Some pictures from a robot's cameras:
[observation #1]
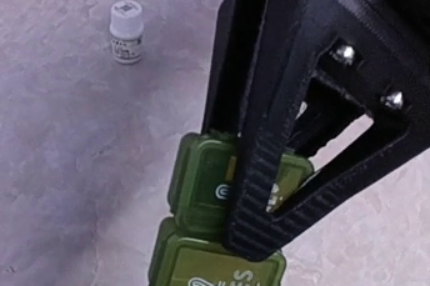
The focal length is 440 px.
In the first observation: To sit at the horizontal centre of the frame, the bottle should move right.
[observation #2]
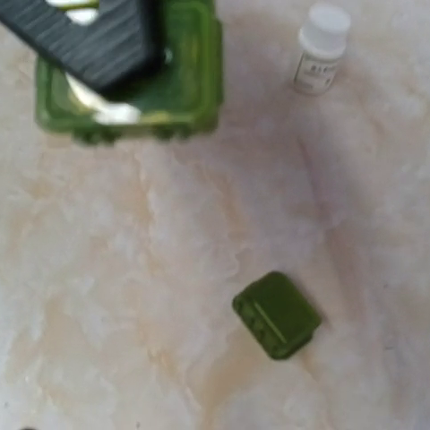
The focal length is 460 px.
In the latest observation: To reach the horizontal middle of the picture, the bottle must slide left.
